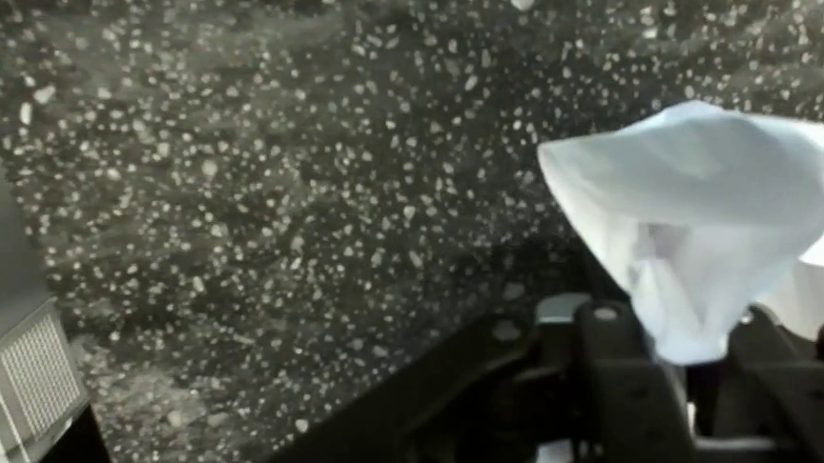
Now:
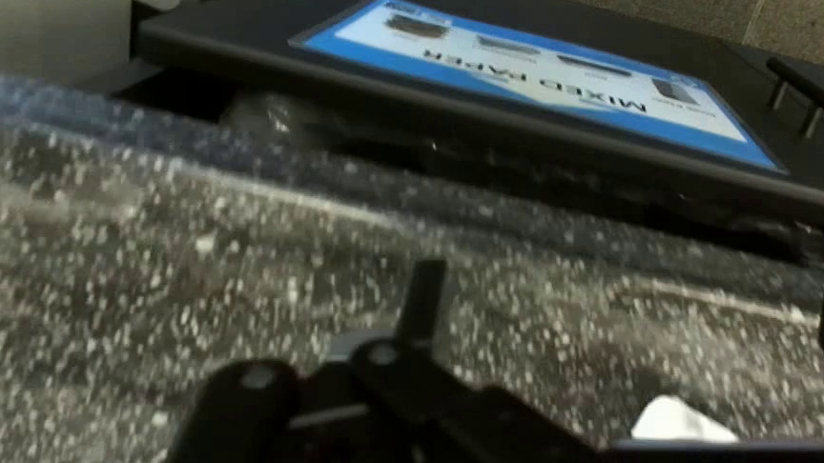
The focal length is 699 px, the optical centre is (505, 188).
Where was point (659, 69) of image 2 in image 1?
out of view
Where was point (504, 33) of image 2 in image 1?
out of view
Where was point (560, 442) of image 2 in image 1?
on the gripper
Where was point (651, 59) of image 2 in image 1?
out of view
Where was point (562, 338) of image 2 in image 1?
out of view
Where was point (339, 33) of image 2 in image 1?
out of view
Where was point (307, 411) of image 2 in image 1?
on the gripper
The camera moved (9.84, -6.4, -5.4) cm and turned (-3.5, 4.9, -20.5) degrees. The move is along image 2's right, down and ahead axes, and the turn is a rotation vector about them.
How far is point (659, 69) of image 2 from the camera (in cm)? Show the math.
Match in image 1: out of view, so can't triangulate
Depth by eye ≈ 59.5 cm
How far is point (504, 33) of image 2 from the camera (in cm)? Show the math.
Match in image 1: out of view, so can't triangulate
Depth by eye ≈ 56.7 cm
